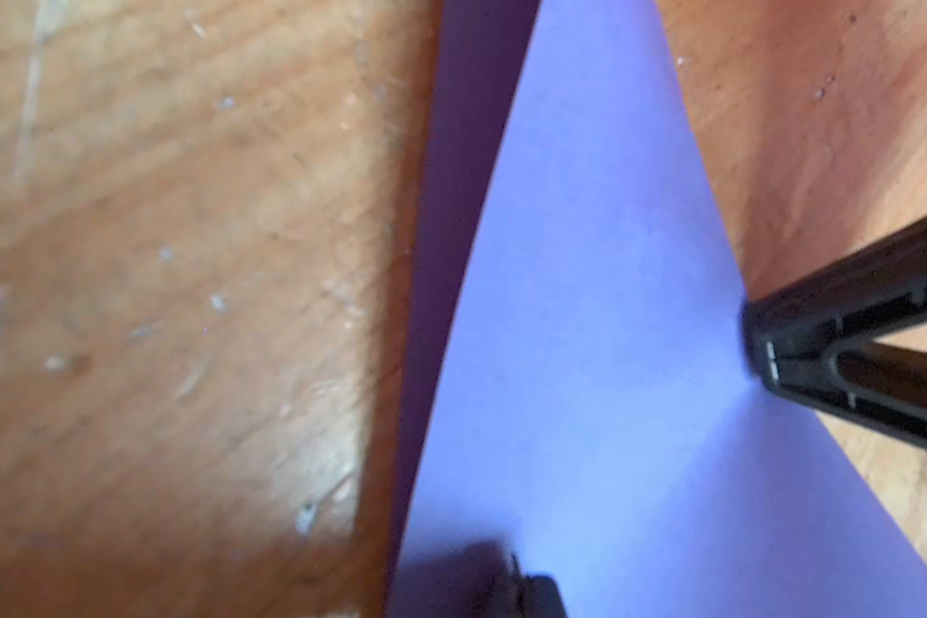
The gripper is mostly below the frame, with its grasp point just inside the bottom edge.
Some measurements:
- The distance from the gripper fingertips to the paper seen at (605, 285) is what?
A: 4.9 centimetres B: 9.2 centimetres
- A
